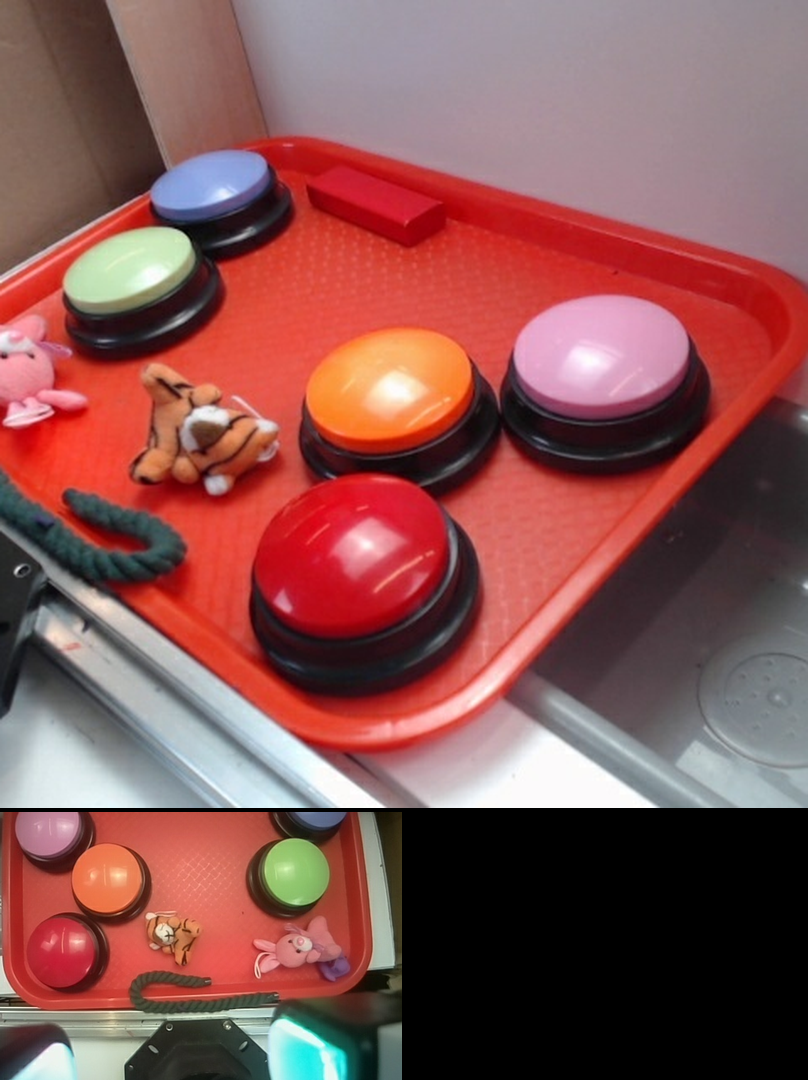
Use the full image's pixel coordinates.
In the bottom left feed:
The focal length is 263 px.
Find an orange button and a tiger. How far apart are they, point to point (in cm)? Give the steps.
Orange button: pixel (106, 878), depth ≈ 25.9 cm
Tiger: pixel (173, 934), depth ≈ 26.5 cm
Gap in the image plane ≈ 8.7 cm
Depth gap = 26.5 - 25.9 = 0.6 cm
Total distance = sqrt(gap in the image plane^2 + depth gap^2) = sqrt(8.7^2 + 0.6^2) = 8.7 cm
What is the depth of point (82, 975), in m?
0.263
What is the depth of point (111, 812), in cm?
29.5
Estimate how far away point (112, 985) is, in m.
0.291
